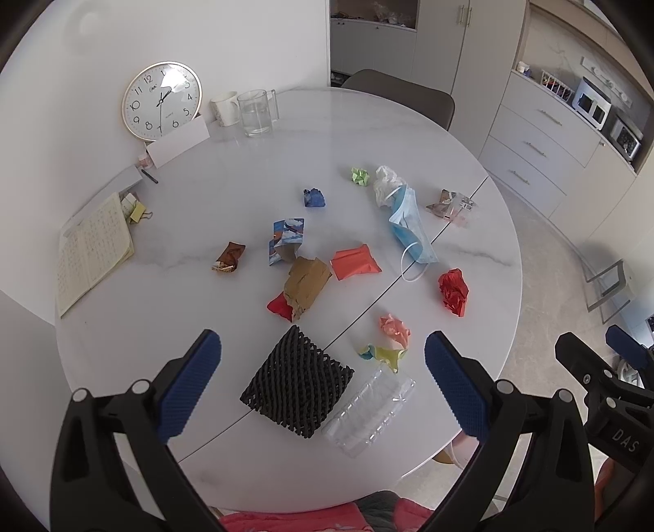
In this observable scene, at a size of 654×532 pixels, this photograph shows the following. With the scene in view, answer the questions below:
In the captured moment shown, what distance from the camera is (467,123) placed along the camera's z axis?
1.527 metres

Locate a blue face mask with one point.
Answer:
(410, 228)

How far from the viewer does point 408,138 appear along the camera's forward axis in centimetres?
61.3

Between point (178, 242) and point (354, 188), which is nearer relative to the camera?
point (178, 242)

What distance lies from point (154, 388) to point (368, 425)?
299 mm

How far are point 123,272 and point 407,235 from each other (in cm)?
56.2

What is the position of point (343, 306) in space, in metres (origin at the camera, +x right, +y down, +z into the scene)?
(0.029, 0.059, 0.372)

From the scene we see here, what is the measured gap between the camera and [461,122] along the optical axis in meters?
1.562

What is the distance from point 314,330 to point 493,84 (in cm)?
201.4

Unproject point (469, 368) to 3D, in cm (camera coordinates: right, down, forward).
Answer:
(5.4, 3.8, 7.7)

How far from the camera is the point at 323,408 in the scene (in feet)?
0.922

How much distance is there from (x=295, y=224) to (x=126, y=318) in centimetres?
36.3

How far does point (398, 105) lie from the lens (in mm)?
735

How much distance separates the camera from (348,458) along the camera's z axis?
0.859ft

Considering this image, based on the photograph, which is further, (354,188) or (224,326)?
(354,188)

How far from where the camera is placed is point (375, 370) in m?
0.324

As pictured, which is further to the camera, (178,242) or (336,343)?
(178,242)

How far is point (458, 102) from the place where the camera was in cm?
145.2
